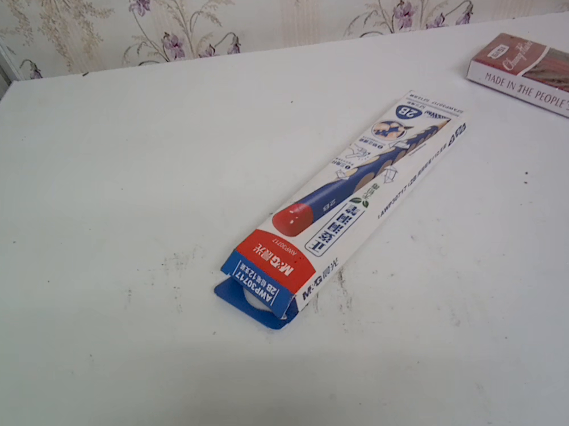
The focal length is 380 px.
Does the box at <300, 246> surpass 8 cm in width? Format: JSON -> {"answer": false}
distance camera the box at <300, 246>
(in cm) Format: JSON -> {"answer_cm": 21.2}
